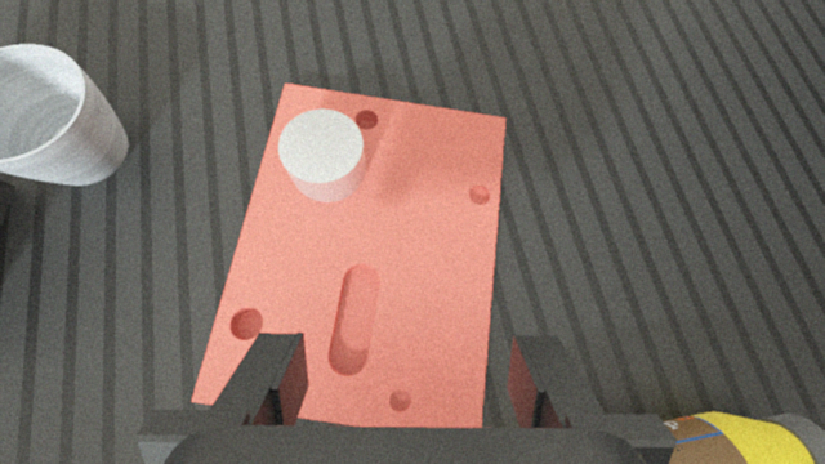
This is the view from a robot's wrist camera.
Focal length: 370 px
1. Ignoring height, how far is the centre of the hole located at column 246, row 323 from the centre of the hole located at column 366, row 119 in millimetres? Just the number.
135
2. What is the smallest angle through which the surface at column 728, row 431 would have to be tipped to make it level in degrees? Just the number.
55
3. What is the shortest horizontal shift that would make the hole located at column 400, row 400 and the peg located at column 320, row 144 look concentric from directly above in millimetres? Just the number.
133
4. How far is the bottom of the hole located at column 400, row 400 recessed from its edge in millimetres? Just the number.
3
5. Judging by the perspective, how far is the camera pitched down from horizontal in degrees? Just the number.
73
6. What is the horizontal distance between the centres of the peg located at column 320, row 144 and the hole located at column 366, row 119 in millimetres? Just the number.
39
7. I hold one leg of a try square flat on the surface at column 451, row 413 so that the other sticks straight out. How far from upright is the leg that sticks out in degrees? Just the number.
0
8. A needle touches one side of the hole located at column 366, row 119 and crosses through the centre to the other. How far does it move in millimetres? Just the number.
14
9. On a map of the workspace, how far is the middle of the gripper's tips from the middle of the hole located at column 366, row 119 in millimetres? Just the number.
140
